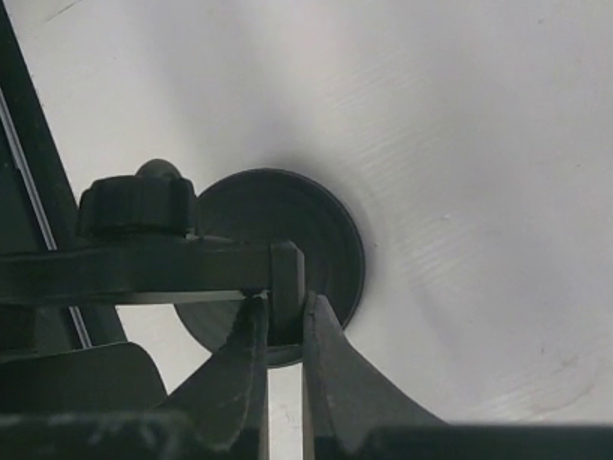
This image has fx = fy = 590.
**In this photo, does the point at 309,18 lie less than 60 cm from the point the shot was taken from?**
yes

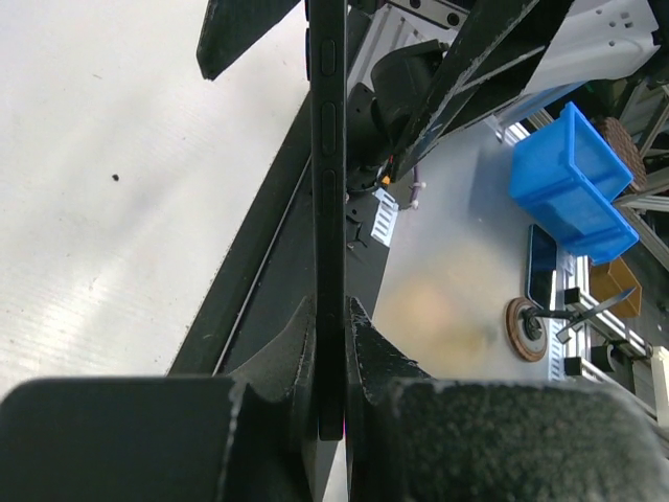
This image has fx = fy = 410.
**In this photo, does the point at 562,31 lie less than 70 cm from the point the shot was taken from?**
yes

